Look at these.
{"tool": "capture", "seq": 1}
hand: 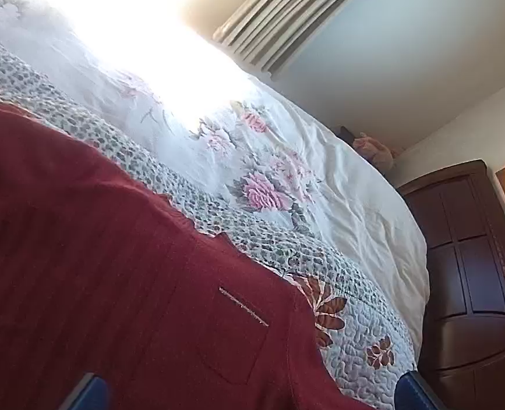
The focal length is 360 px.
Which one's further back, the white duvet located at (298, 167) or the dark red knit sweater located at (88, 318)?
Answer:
The white duvet.
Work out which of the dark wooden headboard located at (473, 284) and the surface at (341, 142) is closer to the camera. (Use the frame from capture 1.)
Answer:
The dark wooden headboard located at (473, 284).
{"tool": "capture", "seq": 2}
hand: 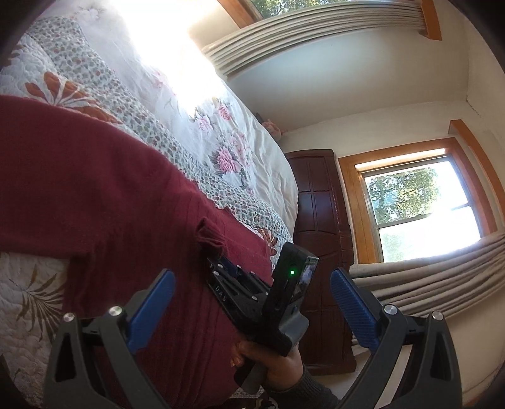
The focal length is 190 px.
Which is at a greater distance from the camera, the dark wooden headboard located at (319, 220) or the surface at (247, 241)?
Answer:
The dark wooden headboard located at (319, 220).
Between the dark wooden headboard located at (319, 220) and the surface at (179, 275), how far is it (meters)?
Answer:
1.26 metres.
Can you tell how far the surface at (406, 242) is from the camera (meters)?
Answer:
1.12 metres.
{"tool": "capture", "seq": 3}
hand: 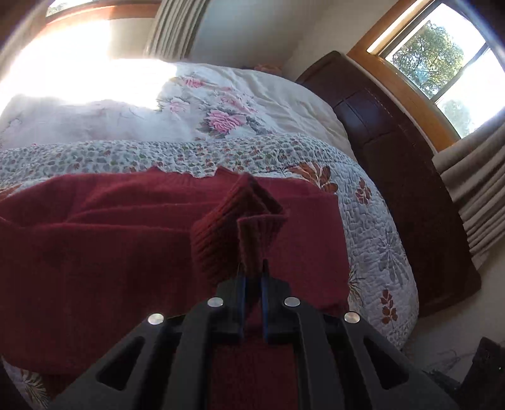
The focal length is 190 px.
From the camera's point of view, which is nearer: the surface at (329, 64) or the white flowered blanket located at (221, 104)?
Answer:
The white flowered blanket located at (221, 104).
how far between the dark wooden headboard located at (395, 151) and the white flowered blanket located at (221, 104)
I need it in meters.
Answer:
0.90 metres.
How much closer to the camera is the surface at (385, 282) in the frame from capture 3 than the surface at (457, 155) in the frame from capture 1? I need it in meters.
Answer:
1.34 metres.
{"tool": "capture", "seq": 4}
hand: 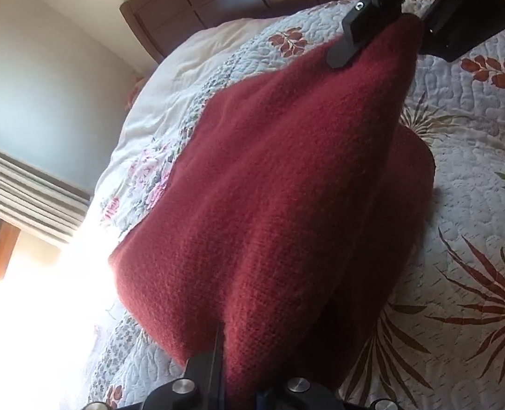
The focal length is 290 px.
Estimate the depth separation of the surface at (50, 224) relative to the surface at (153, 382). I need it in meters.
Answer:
1.15 metres.
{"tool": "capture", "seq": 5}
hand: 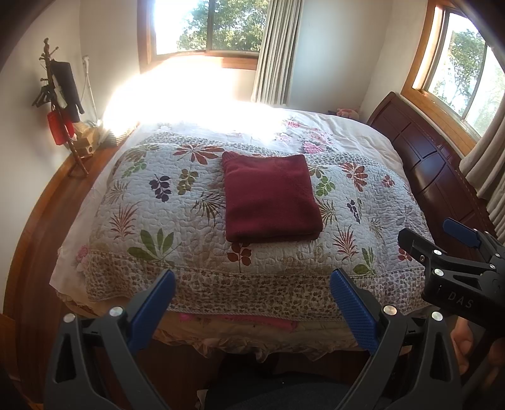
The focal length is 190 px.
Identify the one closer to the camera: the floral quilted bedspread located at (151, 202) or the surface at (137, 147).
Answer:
The floral quilted bedspread located at (151, 202).
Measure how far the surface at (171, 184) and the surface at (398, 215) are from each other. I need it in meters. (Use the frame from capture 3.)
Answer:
1.02 metres.
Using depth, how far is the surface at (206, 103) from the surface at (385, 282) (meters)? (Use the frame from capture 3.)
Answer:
0.82 metres.
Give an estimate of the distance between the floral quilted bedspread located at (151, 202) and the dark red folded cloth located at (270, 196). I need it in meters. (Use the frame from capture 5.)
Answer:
0.32 metres.
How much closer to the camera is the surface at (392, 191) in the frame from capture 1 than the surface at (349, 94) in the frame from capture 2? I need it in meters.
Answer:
0.24 metres.
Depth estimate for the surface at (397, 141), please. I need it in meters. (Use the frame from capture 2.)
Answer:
1.36 metres.
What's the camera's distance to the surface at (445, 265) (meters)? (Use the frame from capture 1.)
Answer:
1.25 metres.
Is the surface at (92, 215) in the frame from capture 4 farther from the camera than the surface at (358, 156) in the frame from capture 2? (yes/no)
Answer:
No.
